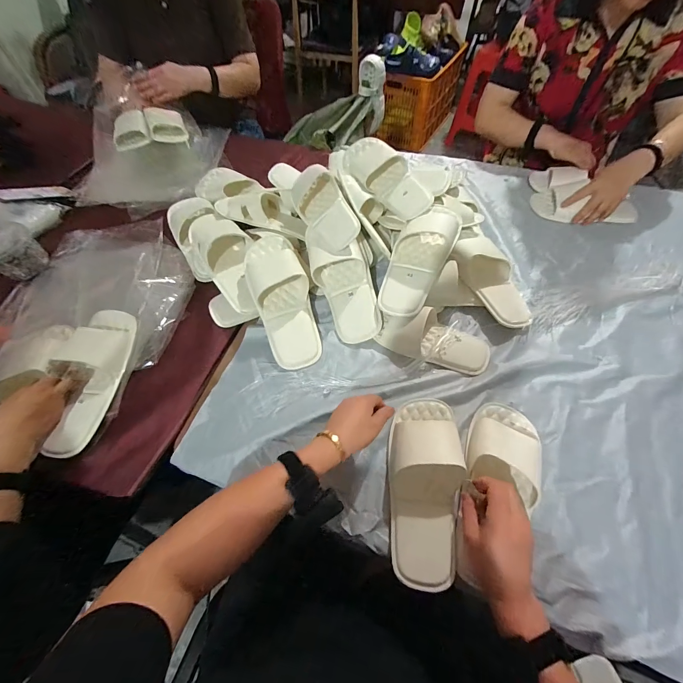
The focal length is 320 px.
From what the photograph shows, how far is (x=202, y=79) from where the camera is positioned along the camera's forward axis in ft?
3.193

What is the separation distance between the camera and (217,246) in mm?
668

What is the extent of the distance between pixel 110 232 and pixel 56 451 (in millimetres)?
498

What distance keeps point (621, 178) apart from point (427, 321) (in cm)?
56.9

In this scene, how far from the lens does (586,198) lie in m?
0.715

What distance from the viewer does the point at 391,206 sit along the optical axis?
0.651 metres

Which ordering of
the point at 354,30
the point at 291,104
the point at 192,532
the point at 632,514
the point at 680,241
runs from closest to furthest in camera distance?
the point at 192,532 → the point at 632,514 → the point at 680,241 → the point at 354,30 → the point at 291,104

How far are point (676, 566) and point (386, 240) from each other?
69.6 cm

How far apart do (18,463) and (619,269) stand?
1.127 metres

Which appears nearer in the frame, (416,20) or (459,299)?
(459,299)

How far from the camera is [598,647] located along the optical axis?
14.93 inches

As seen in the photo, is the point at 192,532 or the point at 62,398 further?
the point at 62,398

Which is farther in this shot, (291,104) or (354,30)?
(291,104)

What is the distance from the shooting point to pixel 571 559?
421 mm

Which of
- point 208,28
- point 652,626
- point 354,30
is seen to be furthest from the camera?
point 354,30

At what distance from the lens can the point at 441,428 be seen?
1.618ft

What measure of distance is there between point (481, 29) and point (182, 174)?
2324mm

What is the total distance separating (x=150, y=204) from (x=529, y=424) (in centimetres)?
103.2

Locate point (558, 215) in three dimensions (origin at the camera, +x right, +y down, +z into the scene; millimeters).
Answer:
(503, -293, 740)

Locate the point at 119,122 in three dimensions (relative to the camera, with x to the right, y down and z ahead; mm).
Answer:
(-626, -619, 901)

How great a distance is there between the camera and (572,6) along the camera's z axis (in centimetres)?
76.7

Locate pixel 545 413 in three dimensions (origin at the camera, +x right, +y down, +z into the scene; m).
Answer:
(0.333, 0.118, 0.520)

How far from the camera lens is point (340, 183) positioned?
2.098ft
